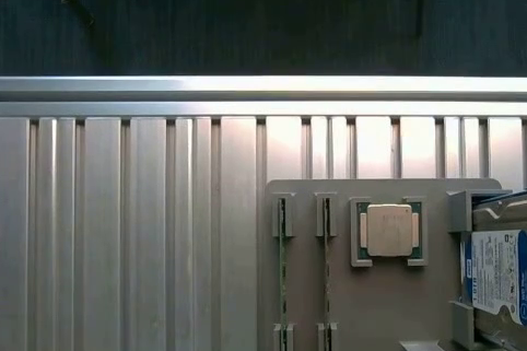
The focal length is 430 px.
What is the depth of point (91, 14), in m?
1.232
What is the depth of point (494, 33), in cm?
128.5
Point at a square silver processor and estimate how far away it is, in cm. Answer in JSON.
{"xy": [387, 230], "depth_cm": 36.0}
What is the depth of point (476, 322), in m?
0.336
